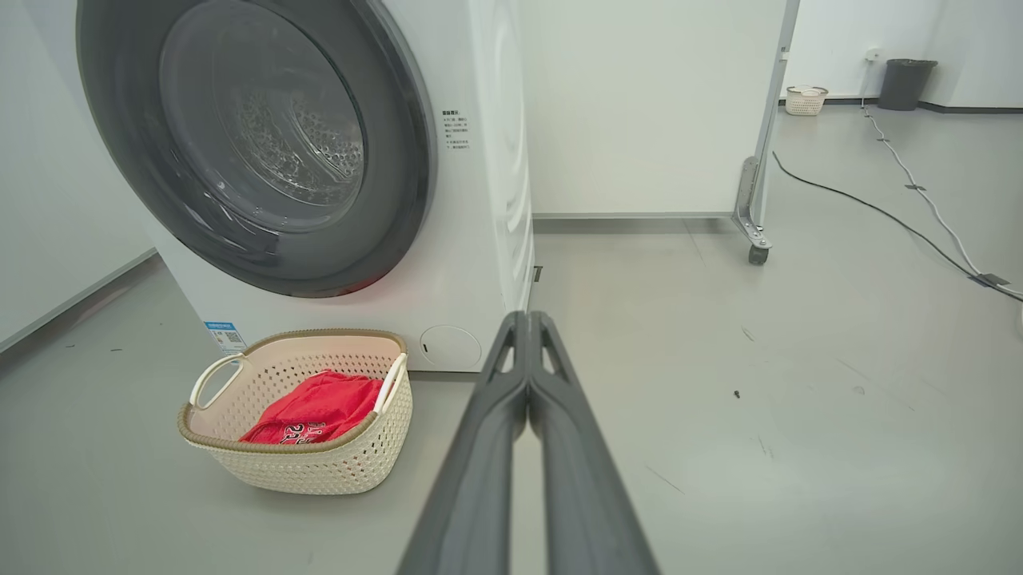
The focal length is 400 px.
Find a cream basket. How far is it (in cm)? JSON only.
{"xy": [320, 472], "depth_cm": 50.3}
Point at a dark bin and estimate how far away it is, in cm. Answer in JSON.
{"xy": [906, 85], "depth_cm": 211.4}
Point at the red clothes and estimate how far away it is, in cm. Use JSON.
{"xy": [315, 407], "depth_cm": 56.0}
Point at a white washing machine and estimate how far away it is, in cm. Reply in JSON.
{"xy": [488, 199], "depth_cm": 51.4}
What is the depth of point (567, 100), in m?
0.958
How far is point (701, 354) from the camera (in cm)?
72.3
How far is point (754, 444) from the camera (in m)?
0.561
